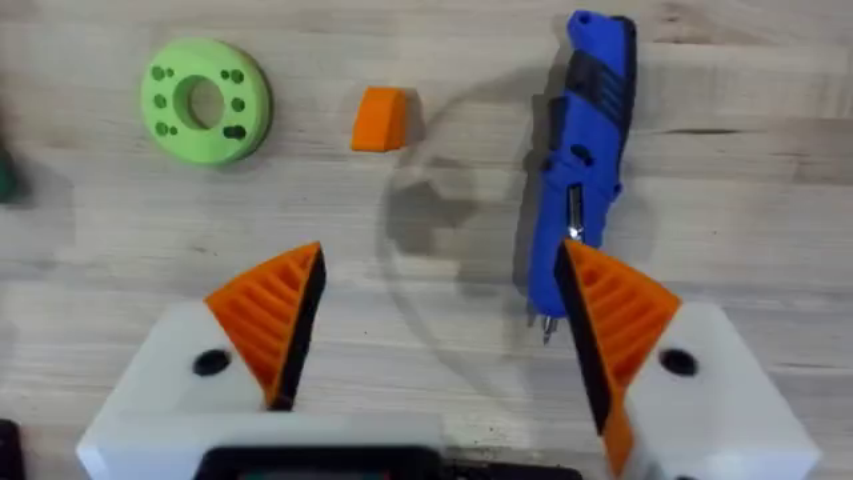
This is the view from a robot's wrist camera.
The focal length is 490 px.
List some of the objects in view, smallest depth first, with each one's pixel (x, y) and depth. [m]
orange plastic block: [380, 124]; 0.283 m
blue electric screwdriver: [591, 122]; 0.312 m
green plastic ring: [168, 80]; 0.343 m
dark green object: [8, 178]; 0.379 m

